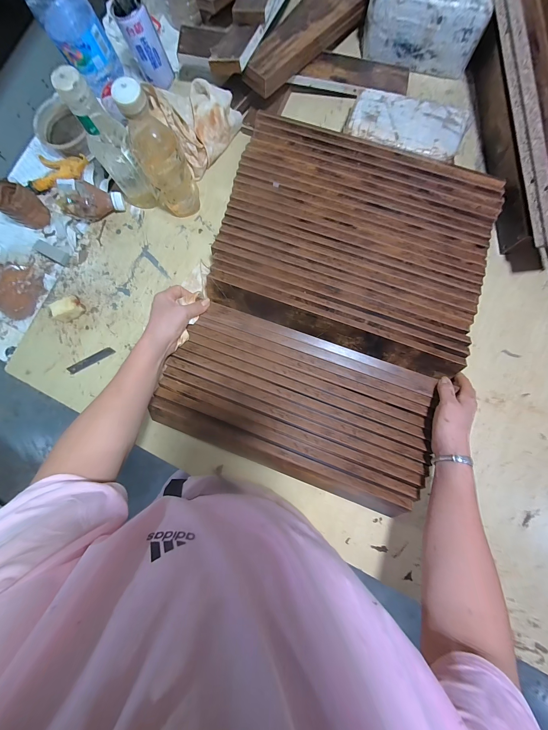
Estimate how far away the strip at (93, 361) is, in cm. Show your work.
Endpoints: (68, 372), (113, 349)
Actual span ≈ 10.1 cm
Apparent span = √((113 − 68)² + (372 − 349)²) = 51 px
Focal length ≈ 250 px
Distance = focal length × actual span / apparent span = 250 × 10.1 / 51 = 49.5 cm
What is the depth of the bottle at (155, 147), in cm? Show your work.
Endpoints: (120, 77), (189, 217)
Actual span ≈ 26.1 cm
Apparent span = √((189 − 120)² + (217 − 77)²) = 156 px
Distance = focal length × actual span / apparent span = 250 × 26.1 / 156 = 41.8 cm
